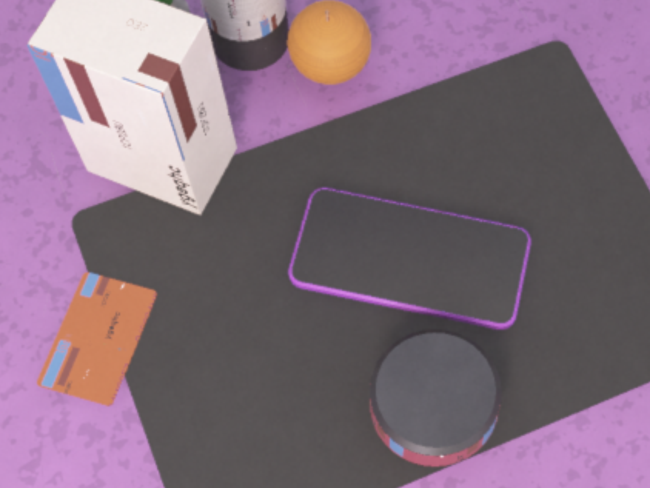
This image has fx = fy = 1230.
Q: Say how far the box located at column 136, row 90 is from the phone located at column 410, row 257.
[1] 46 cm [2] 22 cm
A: [2]
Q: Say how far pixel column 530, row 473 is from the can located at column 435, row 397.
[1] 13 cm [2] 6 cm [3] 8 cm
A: [3]
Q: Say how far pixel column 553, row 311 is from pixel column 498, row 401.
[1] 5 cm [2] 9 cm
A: [2]
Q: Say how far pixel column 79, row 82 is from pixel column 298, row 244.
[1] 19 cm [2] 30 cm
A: [1]
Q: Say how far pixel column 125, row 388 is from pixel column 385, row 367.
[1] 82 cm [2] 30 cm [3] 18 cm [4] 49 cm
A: [3]
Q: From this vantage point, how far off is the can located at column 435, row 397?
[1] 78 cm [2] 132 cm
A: [1]
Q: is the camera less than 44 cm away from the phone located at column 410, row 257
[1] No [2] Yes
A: [1]
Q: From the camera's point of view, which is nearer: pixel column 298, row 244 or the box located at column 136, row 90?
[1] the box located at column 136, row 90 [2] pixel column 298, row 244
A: [1]
